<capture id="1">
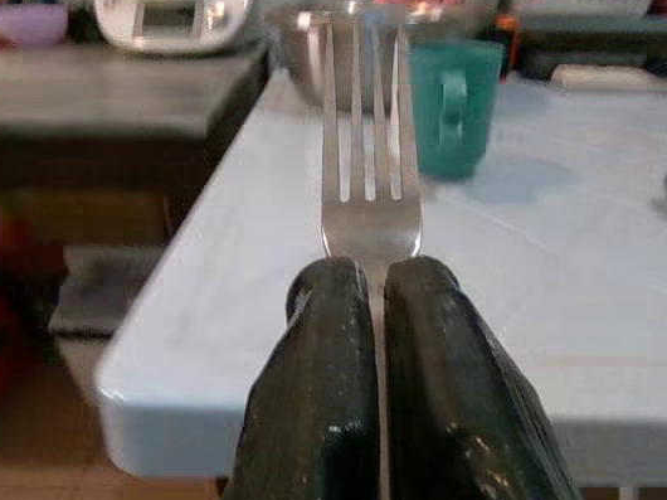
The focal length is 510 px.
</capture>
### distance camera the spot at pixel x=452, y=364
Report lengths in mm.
It's roughly 64 millimeters from the lens.

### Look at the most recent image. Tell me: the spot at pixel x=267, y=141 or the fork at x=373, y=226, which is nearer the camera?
The fork at x=373, y=226, by the look of it.

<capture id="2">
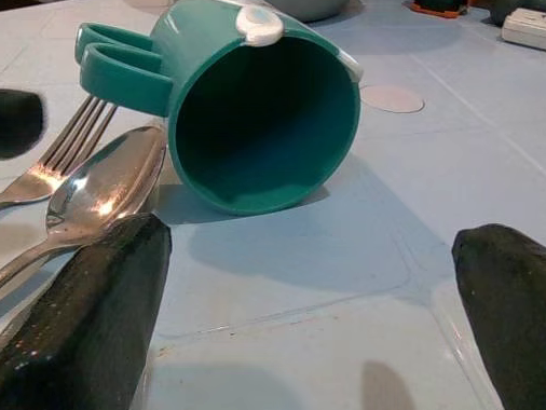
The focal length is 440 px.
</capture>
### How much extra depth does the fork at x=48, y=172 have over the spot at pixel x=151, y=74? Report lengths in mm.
That's about 44 millimeters.

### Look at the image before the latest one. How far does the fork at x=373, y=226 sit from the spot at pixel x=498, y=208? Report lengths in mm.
About 279 millimeters apart.

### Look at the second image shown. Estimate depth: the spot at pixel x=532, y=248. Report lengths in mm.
Maybe 82 millimeters.

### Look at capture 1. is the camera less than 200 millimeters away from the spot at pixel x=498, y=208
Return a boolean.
false

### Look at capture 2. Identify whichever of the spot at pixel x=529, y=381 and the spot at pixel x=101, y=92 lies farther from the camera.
The spot at pixel x=101, y=92 is more distant.

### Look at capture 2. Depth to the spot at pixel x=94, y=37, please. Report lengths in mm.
The depth is 173 millimeters.

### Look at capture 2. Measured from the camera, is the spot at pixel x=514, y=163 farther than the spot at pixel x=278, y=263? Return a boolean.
true

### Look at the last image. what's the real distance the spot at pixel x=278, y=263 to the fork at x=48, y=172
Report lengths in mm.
About 119 millimeters, straight-line.

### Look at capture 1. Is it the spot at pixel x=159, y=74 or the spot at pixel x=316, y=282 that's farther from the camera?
It would be the spot at pixel x=159, y=74.

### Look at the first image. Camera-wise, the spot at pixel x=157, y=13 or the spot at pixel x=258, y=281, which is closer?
Pretty sure it's the spot at pixel x=258, y=281.

